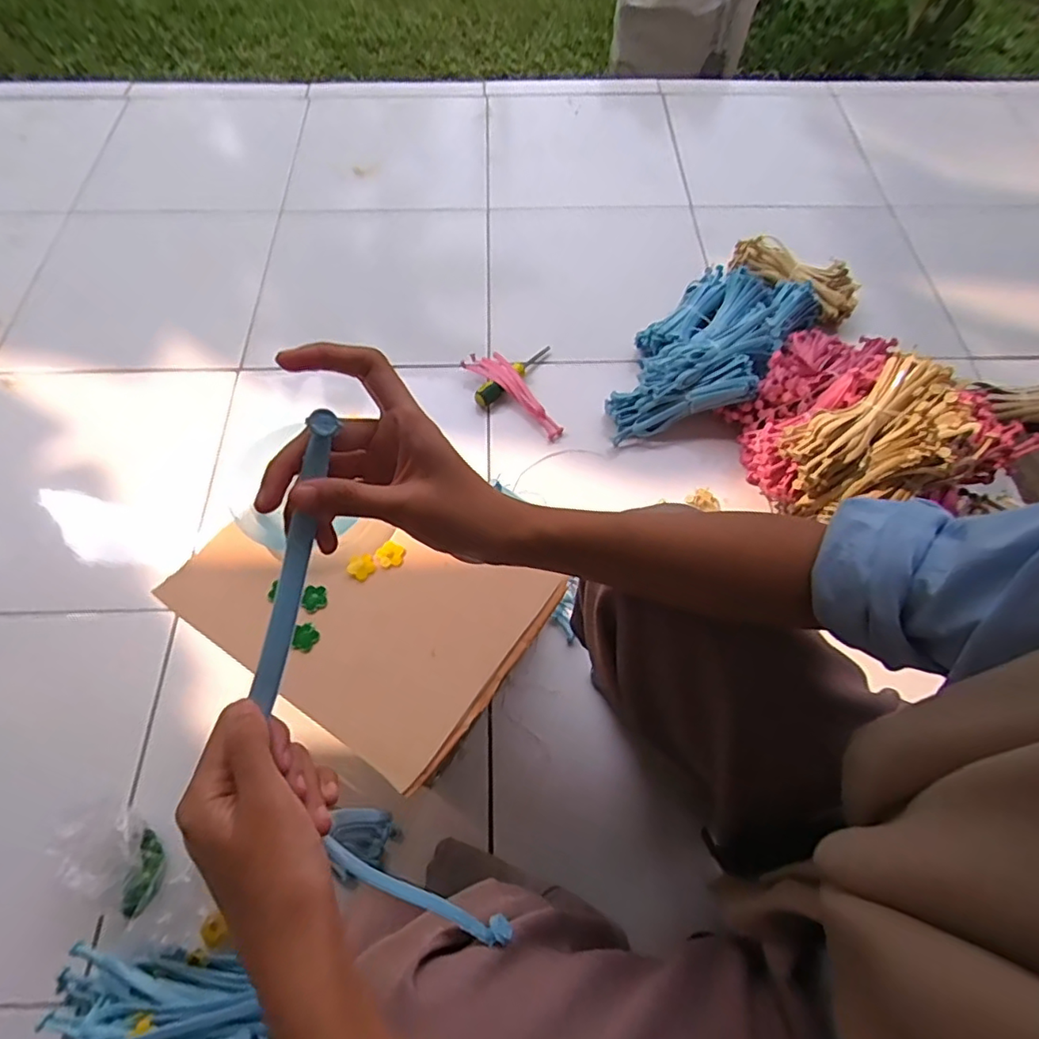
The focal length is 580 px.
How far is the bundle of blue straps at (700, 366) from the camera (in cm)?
90.1
